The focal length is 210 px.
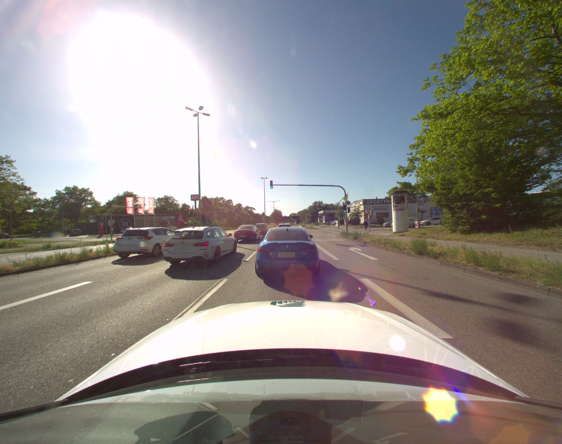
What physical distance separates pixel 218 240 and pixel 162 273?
7.48 feet

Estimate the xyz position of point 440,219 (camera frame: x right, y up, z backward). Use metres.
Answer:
(10.89, 0.10, -14.70)

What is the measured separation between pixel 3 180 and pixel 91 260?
2127cm

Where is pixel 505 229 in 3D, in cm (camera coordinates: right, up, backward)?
(1169, -44, -1113)

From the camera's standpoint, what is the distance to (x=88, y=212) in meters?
78.2

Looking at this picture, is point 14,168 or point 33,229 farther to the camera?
point 33,229

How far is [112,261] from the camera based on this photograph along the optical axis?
913cm

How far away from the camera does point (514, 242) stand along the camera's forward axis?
923cm

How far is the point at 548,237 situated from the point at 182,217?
8104 centimetres

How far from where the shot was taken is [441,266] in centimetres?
722

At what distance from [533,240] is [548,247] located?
2.74 ft

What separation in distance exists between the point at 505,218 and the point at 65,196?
4159 inches

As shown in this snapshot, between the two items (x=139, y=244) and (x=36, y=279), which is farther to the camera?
(x=139, y=244)

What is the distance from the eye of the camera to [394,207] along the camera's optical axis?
20.2 meters

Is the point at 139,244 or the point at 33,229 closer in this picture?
the point at 139,244

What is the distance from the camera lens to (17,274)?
22.9 feet

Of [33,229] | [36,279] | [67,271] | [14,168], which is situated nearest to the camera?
[36,279]

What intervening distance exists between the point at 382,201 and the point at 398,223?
35760 mm

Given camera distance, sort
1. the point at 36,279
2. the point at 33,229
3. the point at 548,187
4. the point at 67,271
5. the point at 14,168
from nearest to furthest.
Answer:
1. the point at 36,279
2. the point at 67,271
3. the point at 548,187
4. the point at 14,168
5. the point at 33,229

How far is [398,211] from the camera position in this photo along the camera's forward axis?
1995 cm

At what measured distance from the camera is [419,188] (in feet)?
54.1

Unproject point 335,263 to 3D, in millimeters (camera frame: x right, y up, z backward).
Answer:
(1919, -1578, -7909)

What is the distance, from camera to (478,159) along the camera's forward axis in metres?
11.5
